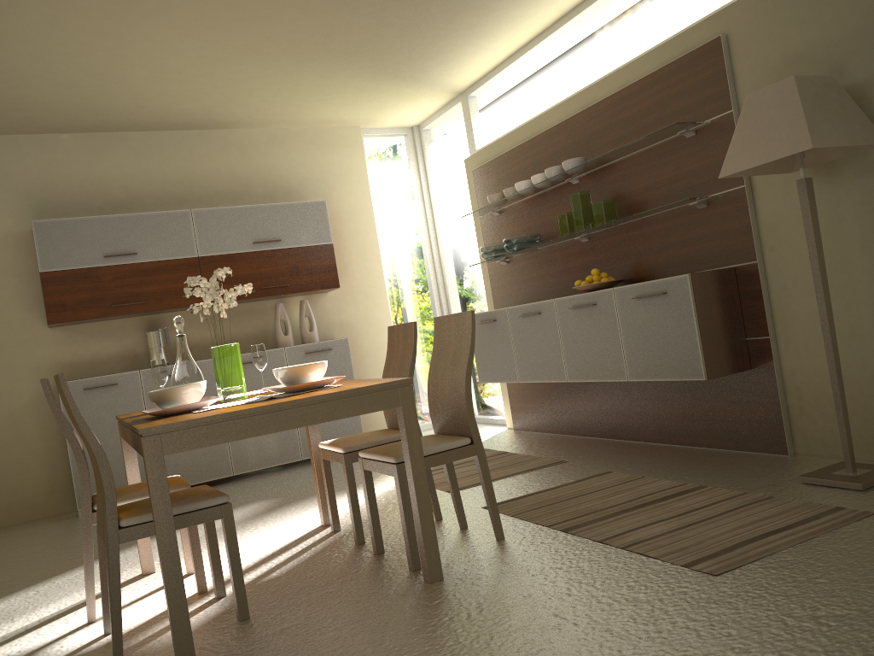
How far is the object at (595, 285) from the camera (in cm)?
490.5
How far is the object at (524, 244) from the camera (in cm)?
566.8
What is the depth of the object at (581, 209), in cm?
497.9
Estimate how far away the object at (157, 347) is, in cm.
613.1
